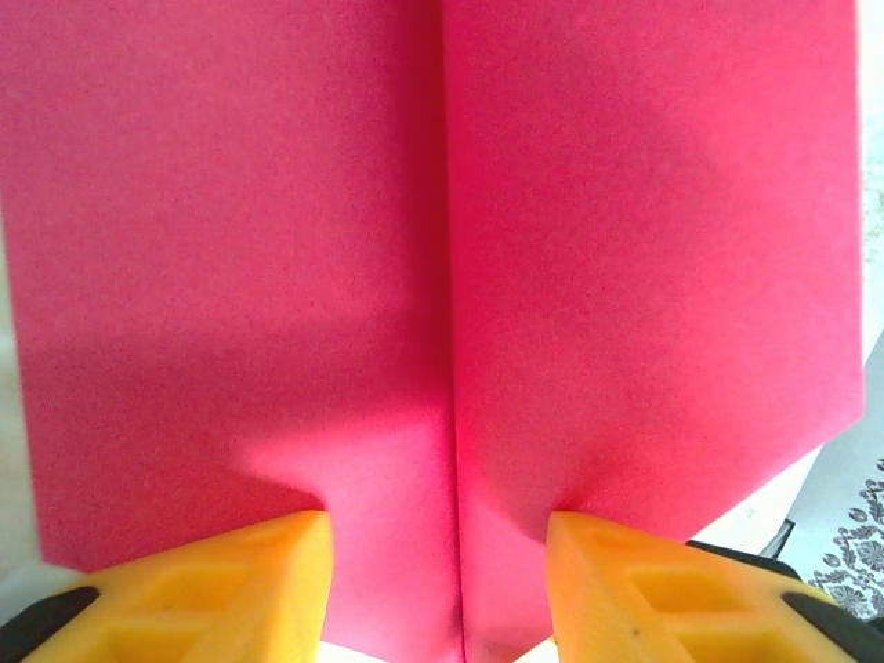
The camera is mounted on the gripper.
jaw tip to the matte magenta sheet at (225,192) distance - 6.5 centimetres
